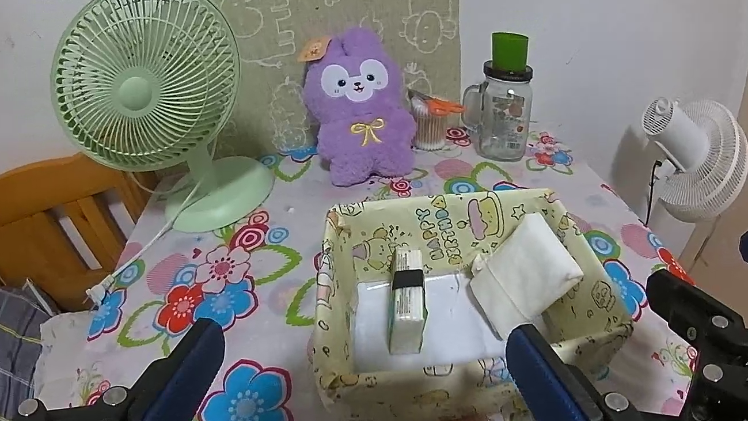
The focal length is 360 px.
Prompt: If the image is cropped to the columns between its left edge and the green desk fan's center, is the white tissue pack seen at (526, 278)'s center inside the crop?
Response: no

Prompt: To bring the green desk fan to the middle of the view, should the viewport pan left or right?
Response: left

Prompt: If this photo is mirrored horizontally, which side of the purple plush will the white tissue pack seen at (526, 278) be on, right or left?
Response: left

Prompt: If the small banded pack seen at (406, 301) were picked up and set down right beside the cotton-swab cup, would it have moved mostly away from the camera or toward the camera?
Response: away from the camera

